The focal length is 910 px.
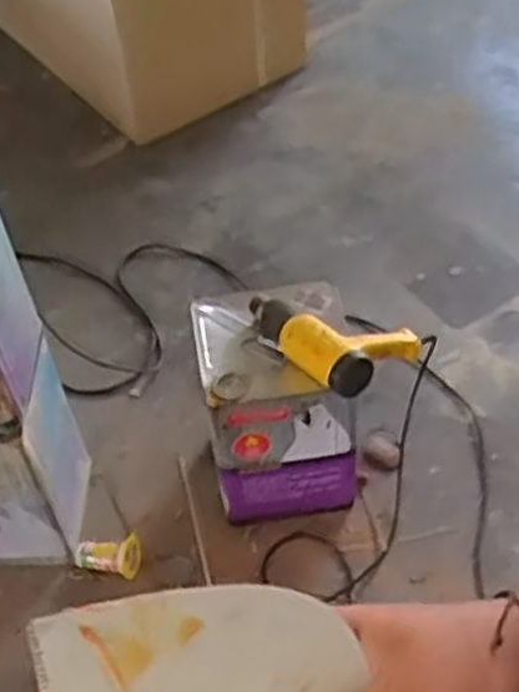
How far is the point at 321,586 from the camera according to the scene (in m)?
1.593

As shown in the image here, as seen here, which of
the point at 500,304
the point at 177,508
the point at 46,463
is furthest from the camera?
the point at 500,304

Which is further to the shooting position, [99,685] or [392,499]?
[392,499]

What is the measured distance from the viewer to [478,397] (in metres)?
1.785

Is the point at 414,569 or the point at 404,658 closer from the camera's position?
the point at 404,658

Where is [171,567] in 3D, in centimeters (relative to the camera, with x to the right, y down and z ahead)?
(-15.6, 39.2, 157.7)

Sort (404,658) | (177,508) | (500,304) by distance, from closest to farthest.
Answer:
(404,658) → (177,508) → (500,304)

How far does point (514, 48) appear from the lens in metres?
2.682

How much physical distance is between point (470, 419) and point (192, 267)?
0.696 metres

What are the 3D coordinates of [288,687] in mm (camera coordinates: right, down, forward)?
(11, 129, 331)

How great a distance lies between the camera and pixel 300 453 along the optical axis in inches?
57.44

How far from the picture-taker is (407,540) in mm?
1549

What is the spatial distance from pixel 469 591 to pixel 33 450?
2.613 ft

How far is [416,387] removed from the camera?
1802 millimetres

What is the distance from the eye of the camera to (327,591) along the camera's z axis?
5.201 feet

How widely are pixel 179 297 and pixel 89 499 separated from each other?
523 millimetres

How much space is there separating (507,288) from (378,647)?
180.7 centimetres

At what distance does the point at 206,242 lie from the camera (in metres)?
2.177

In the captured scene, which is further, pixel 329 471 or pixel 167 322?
pixel 167 322

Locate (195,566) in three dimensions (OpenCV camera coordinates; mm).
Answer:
(-115, 395, 1597)

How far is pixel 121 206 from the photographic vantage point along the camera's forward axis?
2339 mm

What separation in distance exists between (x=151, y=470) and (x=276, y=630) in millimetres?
1522

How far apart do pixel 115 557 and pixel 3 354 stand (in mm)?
420
